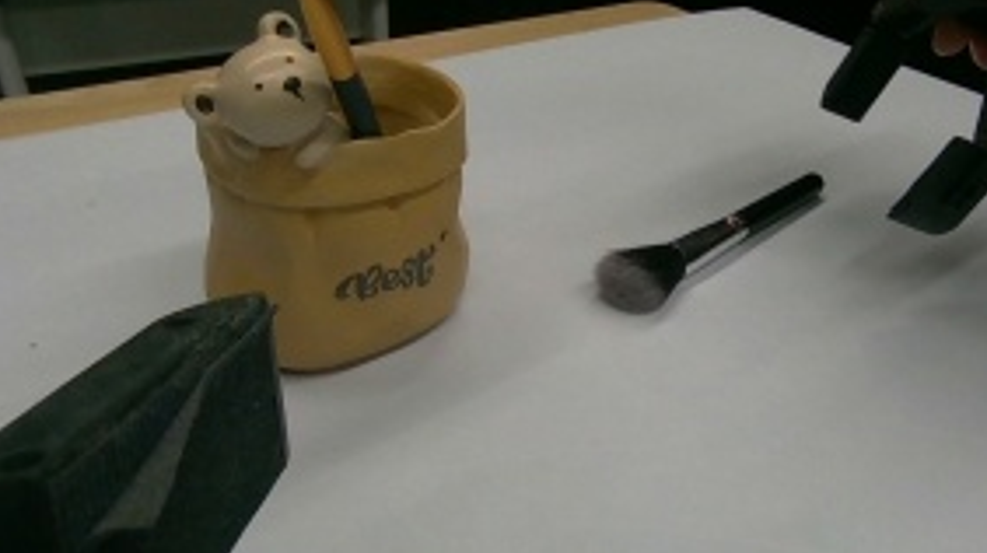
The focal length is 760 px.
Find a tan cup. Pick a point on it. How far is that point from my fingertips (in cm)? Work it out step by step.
Where the fingertips would meet: pixel (636, 337), depth: about 11.4 cm
Tan cup: pixel (337, 236), depth: about 21.4 cm
Ahead = object depth - fingertip depth = 21.4 - 11.4 = 10.0 cm
Right of the fingertips: about -7.6 cm
Down from the fingertips: about -2.2 cm
Distance = sqrt(ahead^2 + right^2 + down^2) = sqrt(10.0^2 + (-7.6)^2 + (-2.2)^2) = 12.8 cm
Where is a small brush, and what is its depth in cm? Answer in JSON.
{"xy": [330, 40], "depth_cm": 17.0}
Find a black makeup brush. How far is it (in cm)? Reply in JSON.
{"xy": [638, 274], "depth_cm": 27.8}
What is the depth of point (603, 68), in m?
0.50
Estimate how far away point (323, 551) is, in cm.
19.0
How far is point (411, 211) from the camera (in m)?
0.23
